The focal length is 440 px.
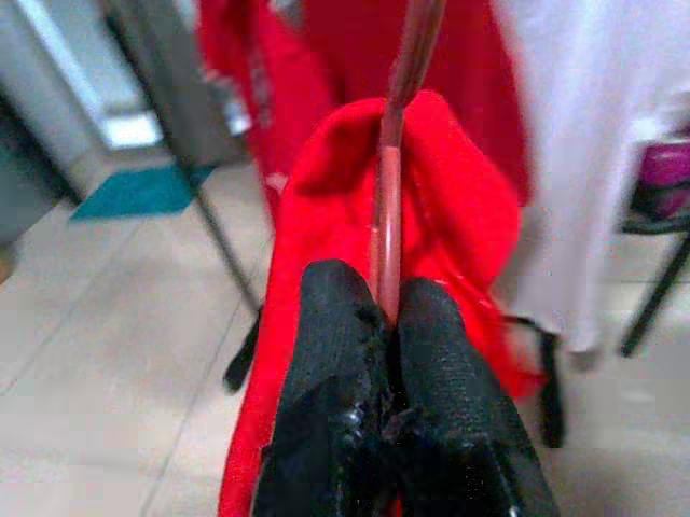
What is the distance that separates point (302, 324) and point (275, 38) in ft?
1.455

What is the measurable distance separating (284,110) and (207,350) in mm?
719

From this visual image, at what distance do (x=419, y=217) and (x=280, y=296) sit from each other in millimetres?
45

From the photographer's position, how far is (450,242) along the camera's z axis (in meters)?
0.121

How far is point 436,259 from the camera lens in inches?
4.87

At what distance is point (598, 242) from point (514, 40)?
254 mm

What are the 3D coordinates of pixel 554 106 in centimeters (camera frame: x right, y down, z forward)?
(23.0, -16.3, 47.7)

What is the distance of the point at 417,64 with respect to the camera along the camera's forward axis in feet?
0.274

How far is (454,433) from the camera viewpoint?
0.186 feet

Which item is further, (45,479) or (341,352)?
(45,479)

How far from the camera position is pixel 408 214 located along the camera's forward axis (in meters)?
0.123

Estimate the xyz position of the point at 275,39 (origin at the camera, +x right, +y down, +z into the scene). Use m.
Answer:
(-0.071, -0.220, 0.445)

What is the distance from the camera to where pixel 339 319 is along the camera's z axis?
0.069m

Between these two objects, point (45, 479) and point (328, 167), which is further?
point (45, 479)

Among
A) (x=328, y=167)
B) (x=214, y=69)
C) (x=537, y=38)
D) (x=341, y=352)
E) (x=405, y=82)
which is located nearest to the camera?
(x=341, y=352)

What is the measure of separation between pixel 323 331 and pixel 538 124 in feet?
1.694

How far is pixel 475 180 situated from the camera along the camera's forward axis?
0.379ft

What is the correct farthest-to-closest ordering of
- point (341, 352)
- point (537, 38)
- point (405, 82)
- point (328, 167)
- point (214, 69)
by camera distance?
point (214, 69) → point (537, 38) → point (328, 167) → point (405, 82) → point (341, 352)

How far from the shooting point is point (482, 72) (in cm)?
42.8

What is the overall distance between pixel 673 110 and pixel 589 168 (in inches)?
3.92

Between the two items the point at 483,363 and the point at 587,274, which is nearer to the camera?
the point at 483,363

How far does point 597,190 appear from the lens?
48.1 cm

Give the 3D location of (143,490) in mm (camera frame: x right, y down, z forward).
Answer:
(-380, 448, 821)
